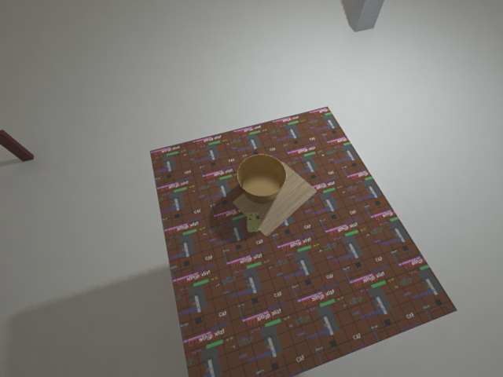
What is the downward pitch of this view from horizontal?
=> approx. 61 deg
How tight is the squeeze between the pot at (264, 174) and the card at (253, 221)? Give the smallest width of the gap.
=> approx. 0.04 m
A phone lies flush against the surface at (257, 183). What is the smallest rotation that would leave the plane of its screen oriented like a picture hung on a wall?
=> approx. 90 deg
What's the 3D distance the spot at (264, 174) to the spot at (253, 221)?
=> approx. 0.22 m
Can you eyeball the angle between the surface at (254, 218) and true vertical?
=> approx. 90 deg
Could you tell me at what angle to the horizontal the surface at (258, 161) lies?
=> approx. 80 deg
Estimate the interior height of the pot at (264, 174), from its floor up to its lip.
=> approx. 0.10 m
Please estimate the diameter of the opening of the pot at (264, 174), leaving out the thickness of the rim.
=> approx. 0.19 m
